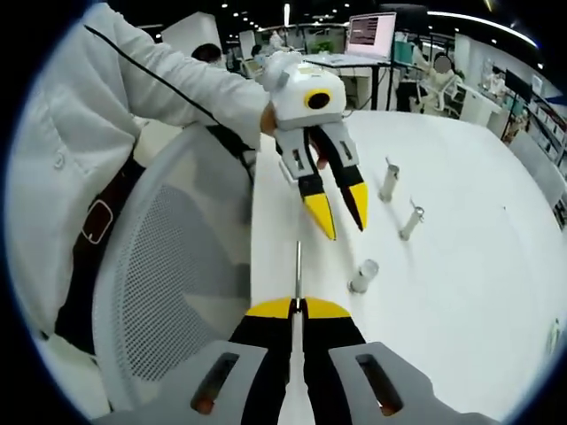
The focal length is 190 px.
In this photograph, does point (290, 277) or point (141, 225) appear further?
point (290, 277)

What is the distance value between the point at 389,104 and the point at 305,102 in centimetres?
211.6

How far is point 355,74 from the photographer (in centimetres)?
145.1

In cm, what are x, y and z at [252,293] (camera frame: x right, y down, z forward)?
(-5.0, 10.0, 22.2)

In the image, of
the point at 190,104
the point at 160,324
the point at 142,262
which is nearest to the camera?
the point at 160,324

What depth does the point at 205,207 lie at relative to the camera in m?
0.260

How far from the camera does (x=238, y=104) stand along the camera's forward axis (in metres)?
0.231

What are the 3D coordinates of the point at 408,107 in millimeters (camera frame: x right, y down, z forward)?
(1429, -1323, 1681)

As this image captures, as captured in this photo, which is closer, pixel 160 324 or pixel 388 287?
pixel 160 324

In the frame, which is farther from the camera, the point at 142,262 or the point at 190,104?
the point at 190,104

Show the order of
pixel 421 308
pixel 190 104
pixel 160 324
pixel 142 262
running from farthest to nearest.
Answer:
pixel 190 104 → pixel 421 308 → pixel 142 262 → pixel 160 324

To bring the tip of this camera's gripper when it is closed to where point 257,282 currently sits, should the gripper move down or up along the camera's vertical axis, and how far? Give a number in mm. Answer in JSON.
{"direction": "down", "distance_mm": 25}

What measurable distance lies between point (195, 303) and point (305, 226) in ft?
0.612

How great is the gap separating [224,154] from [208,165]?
5.3 centimetres

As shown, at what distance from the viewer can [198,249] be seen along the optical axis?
0.229 meters

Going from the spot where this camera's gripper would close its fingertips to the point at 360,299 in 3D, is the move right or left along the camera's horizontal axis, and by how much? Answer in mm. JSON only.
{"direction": "right", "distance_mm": 79}

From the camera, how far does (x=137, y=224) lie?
6.19 inches

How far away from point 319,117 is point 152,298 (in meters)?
0.258

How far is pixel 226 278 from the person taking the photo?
9.85 inches

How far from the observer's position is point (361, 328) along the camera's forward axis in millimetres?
178

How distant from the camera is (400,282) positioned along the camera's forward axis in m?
0.203

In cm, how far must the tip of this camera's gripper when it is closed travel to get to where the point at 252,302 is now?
11.4

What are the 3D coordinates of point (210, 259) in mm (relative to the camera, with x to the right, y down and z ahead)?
(-115, 63, 242)

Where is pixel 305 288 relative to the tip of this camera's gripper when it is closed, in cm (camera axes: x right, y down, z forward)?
(1.2, 2.8, 9.4)

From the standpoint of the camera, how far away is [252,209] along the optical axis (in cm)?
31.1

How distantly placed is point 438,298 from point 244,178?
38.9cm

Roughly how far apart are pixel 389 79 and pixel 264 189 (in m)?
1.959
